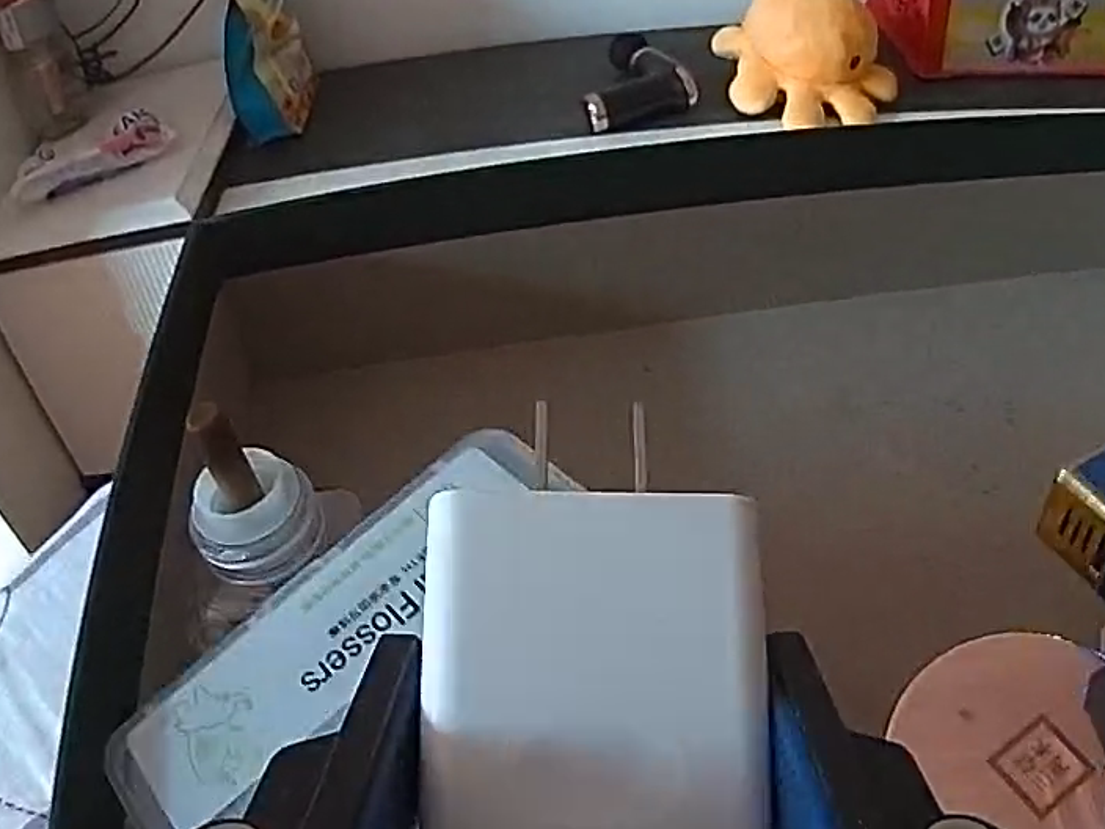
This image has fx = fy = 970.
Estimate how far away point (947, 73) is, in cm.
104.2
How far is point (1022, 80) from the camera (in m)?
1.04
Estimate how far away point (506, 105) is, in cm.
105.1
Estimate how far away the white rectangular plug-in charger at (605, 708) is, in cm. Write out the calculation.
Real size ≈ 3.7 cm
Endpoints: (421, 708), (766, 708)
Size in pixels = 766 - 421 = 345 px
Depth = focal length * real size / size in pixels = 970 * 3.7 / 345 = 10.4 cm
